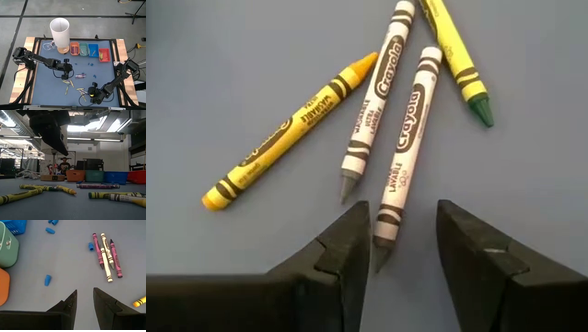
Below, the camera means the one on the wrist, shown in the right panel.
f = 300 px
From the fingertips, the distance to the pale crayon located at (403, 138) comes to 3 cm.
